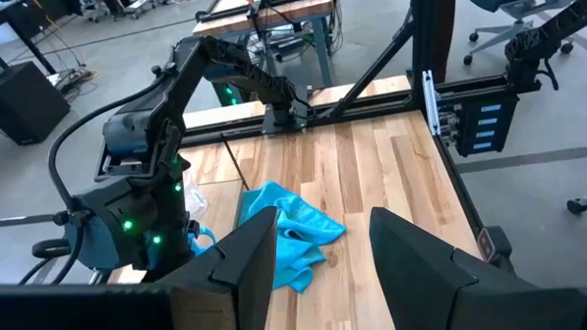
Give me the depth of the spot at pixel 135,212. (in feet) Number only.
1.1
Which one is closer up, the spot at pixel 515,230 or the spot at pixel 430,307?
spot at pixel 430,307
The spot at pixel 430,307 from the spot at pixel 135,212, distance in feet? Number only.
1.1
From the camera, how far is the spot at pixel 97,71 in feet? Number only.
13.6
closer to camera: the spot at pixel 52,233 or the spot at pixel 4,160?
spot at pixel 52,233
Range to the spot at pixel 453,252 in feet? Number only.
0.2
